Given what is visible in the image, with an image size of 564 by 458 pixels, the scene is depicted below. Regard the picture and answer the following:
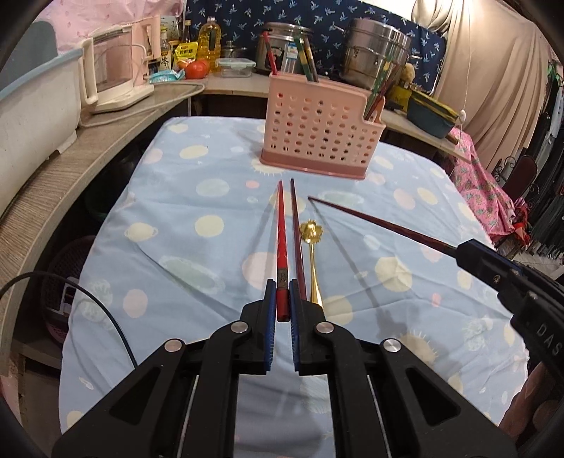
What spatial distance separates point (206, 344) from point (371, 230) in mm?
256

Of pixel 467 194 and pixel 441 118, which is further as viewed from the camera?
pixel 467 194

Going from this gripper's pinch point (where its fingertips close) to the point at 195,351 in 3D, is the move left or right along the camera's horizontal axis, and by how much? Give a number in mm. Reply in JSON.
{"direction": "left", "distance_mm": 33}

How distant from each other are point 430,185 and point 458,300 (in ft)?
0.937

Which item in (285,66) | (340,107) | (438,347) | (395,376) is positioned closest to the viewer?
(395,376)

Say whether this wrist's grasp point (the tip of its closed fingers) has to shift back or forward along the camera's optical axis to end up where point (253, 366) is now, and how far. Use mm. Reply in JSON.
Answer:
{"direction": "back", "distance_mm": 65}

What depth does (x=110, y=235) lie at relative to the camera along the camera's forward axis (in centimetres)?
20.9

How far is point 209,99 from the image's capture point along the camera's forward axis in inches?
25.46

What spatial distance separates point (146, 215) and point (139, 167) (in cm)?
13.2

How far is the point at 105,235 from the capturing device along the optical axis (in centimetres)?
20.9

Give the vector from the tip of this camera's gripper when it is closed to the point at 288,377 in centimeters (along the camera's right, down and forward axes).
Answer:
(0.5, 8.7, 1.7)

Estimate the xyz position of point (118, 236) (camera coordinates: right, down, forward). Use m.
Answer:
(-0.197, 0.010, 0.208)

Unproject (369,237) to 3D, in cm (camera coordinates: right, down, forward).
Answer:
(11.3, 1.2, 26.5)

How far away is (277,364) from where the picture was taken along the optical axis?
15.4 cm

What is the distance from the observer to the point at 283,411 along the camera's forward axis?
126 millimetres

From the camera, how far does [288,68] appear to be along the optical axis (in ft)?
2.372

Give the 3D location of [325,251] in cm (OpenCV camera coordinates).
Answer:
(5.0, 2.6, 24.3)

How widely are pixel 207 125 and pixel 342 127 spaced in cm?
29.9

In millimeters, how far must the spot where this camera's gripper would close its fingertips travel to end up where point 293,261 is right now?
96

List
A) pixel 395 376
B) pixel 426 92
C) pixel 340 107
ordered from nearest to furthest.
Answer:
pixel 395 376 < pixel 340 107 < pixel 426 92

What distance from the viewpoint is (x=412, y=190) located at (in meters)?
0.363

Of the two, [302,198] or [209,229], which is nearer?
[209,229]

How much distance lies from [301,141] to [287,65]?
0.673m

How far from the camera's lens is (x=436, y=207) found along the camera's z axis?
1.118 feet

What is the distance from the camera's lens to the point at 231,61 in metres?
0.630

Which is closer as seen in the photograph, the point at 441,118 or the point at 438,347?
the point at 438,347

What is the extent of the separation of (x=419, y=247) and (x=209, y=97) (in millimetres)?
768
